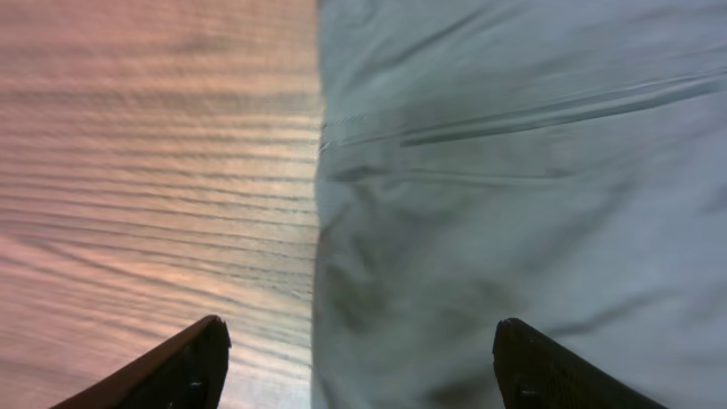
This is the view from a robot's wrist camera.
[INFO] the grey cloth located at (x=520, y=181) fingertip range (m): 0.126
